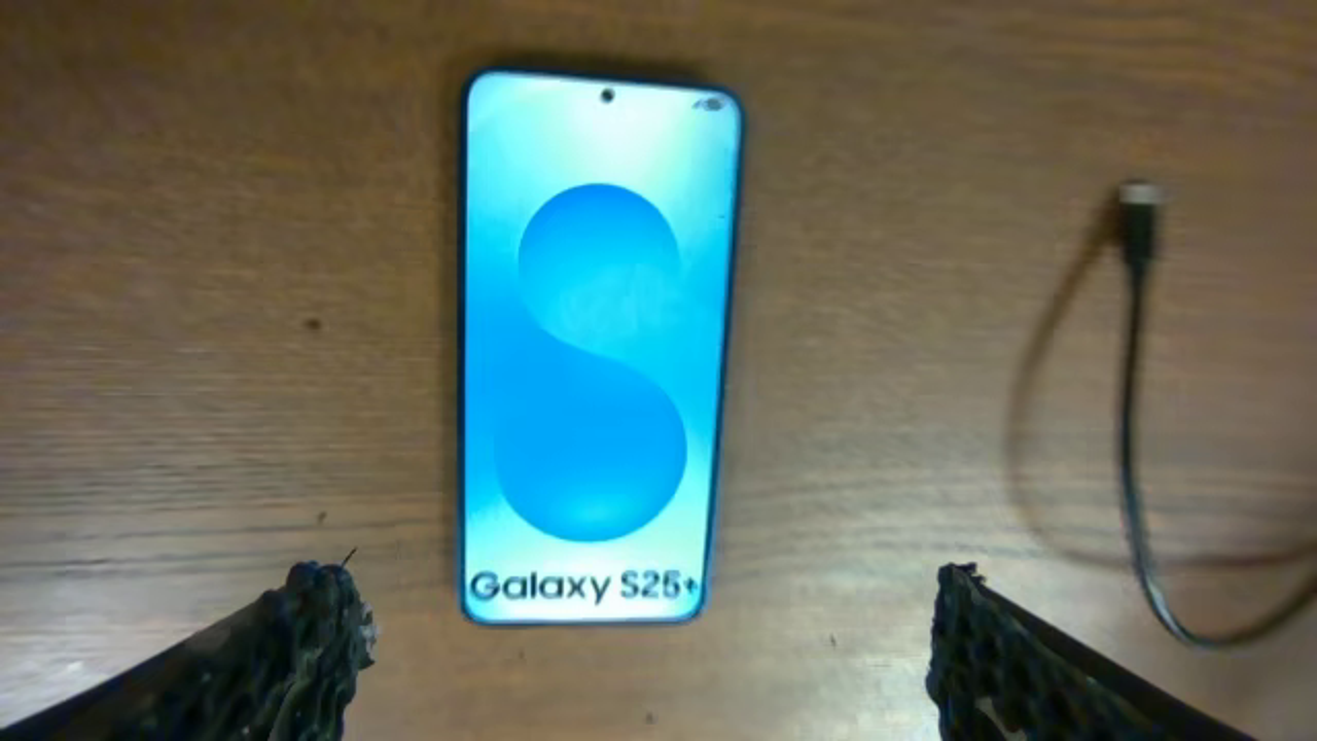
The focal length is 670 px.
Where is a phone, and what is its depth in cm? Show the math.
Pixel: (601, 157)
Endpoints: (598, 621), (602, 80)
Apparent size = sqrt((602 - 598)**2 + (621 - 80)**2) = 541 px
True size ~ 15.7 cm
Depth = focal length * true size / apparent size = 670 * 15.7 / 541 = 19.4 cm
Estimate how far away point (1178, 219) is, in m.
0.220
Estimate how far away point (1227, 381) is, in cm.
23.6
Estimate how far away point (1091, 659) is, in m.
0.069
